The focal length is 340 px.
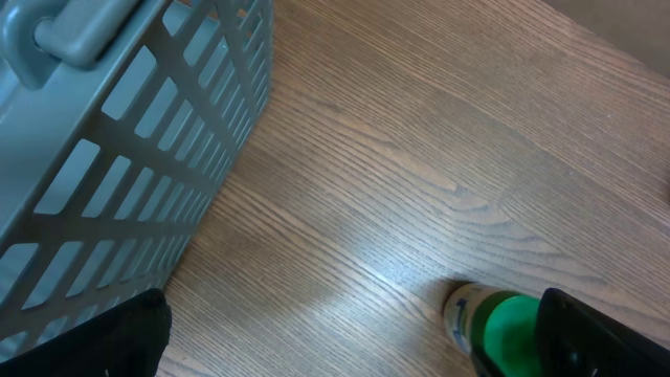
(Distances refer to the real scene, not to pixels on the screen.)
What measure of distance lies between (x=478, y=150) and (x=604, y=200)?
15.0 centimetres

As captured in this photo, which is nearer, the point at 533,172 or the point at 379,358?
the point at 379,358

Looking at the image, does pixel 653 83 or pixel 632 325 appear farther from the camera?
pixel 653 83

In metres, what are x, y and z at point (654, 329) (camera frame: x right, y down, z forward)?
(0.330, 0.145, 0.350)

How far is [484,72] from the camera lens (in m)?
0.383

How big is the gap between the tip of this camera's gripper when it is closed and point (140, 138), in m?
0.095

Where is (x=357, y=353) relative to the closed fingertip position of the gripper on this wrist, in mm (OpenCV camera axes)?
(21, 124, 231)

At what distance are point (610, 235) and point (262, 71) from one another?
39.3 cm

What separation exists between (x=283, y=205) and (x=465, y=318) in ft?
0.640

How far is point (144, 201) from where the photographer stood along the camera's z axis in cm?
16.0

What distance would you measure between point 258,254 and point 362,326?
0.123 metres

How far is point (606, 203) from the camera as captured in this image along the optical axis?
0.368 metres

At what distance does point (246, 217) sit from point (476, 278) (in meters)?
0.241

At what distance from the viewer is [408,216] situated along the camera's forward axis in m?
0.350

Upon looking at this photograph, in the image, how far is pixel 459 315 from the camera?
29.4 centimetres

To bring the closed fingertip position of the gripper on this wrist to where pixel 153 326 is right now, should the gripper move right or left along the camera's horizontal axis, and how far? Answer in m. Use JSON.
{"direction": "left", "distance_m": 0.046}

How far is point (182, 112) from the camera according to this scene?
0.514ft

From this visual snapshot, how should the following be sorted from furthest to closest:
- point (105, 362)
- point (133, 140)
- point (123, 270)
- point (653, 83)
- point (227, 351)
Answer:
1. point (653, 83)
2. point (227, 351)
3. point (123, 270)
4. point (133, 140)
5. point (105, 362)

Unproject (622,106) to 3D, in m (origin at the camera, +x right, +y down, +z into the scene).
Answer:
(0.330, -0.096, 0.389)

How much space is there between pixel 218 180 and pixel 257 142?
74 mm

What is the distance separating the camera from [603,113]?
38.6 centimetres

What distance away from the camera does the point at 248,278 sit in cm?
33.0

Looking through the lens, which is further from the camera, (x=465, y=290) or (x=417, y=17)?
(x=417, y=17)

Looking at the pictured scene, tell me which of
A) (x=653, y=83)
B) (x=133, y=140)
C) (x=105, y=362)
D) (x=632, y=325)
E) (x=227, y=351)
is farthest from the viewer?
(x=653, y=83)

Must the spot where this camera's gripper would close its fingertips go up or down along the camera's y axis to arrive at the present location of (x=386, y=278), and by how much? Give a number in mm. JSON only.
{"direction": "down", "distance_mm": 55}

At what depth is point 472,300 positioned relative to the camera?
0.289 metres

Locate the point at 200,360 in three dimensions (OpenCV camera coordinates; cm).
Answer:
(-12.7, 16.0, 31.5)
